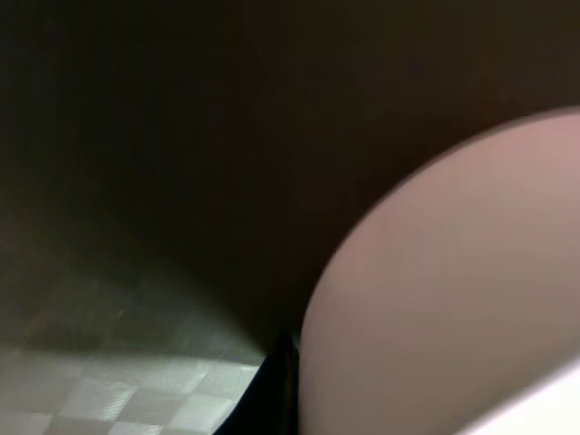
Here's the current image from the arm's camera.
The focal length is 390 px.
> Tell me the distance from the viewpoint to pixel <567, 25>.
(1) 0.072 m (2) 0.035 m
1
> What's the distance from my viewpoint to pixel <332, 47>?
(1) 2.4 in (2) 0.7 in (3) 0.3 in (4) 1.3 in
1
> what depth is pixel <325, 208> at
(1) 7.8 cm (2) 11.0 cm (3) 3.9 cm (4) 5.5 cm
1
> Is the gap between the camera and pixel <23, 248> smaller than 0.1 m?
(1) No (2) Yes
2
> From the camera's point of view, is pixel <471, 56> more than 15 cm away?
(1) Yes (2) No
2
